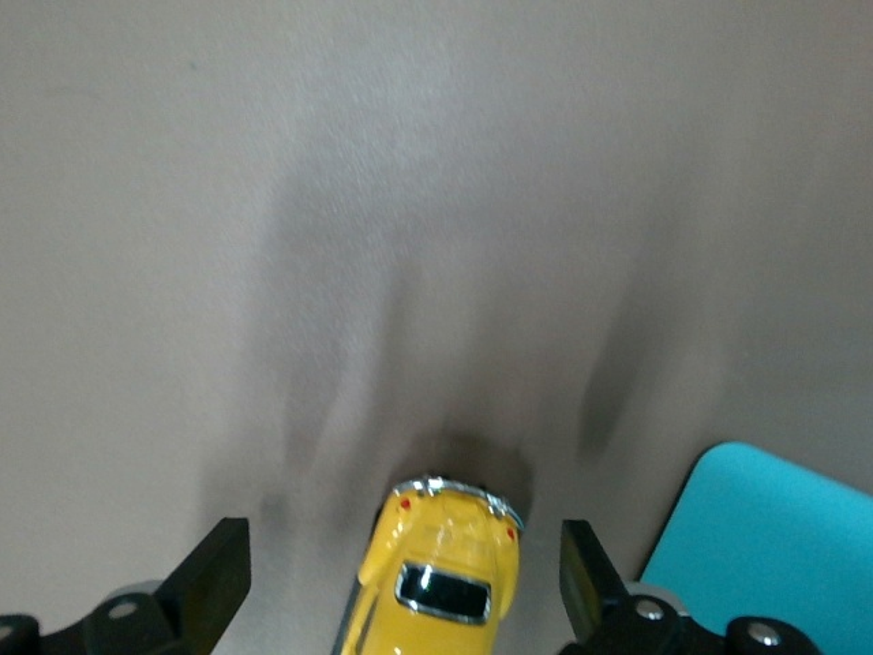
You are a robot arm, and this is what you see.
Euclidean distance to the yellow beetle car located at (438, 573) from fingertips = 0.026 meters
